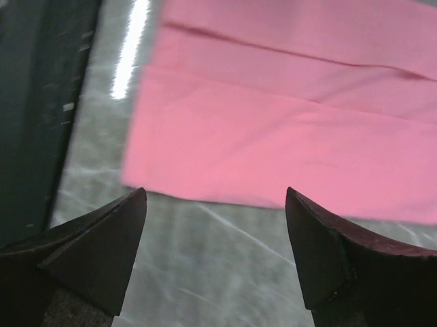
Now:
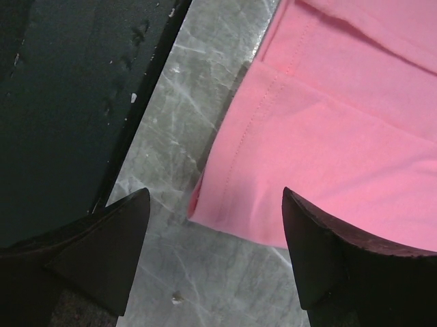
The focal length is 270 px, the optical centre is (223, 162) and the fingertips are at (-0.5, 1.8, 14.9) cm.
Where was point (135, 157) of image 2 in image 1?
[75, 149]
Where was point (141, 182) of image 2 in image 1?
[84, 168]
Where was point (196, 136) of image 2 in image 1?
[118, 126]
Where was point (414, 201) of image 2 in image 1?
[303, 147]
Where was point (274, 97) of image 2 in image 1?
[168, 88]
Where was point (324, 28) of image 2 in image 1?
[190, 37]
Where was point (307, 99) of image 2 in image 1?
[192, 84]
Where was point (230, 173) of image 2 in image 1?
[149, 147]
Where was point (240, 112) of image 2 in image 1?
[146, 102]
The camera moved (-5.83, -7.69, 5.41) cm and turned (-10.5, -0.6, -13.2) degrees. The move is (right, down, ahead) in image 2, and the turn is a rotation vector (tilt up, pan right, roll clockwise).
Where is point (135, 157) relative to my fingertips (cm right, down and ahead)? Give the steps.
Same point in image 1: (75, 149)
Lens distortion: small
With the camera's turn undone = (75, 149) rotated by (10.5, 0.6, 13.2) degrees = (86, 64)
Disparity in y = 64 - 157 = -93 px
Pixels from centre = 64 - 162 = -98 px
Depth = (focal length * move down - pixels from centre * move ahead) / disparity = (270 * (-7.69) - (-98) * 5.41) / (-93) = (-2076.3 - (-530.18)) / (-93) = -1546.12 / (-93) = 16.6 cm
Right of the camera = (x - centre x) * depth / focal length = (135 - 223) * 16.6 / 270 = -5.4 cm
Down from the camera = (y - centre y) * depth / focal length = (157 - 162) * 16.6 / 270 = -0.3 cm
Offset = (right, down, depth) - fingertips = (-5.4, -0.3, 16.6) - (-0.5, 1.8, 14.9) = (-4.9, -2.1, 1.7) cm
If I closed now, would that point be between the fingertips? no
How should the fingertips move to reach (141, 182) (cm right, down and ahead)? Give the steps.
Same point in image 1: (84, 168)
Lens distortion: small
With the camera's turn undone = (84, 168) rotated by (10.5, 0.6, 13.2) degrees = (92, 86)
Disparity in y = 86 - 182 = -96 px
Pixels from centre = 86 - 162 = -76 px
Depth = (focal length * move down - pixels from centre * move ahead) / disparity = (270 * (-7.69) - (-76) * 5.41) / (-96) = (-2076.3 - (-411.16)) / (-96) = -1665.14 / (-96) = 17.3 cm
Right of the camera ≈ -5.4 cm
Down from the camera ≈ 1.4 cm
Offset = (right, down, depth) - fingertips = (-5.4, 1.4, 17.3) - (-0.5, 1.8, 14.9) = (-4.9, -0.4, 2.4) cm
If I closed now, would that point be between the fingertips? no
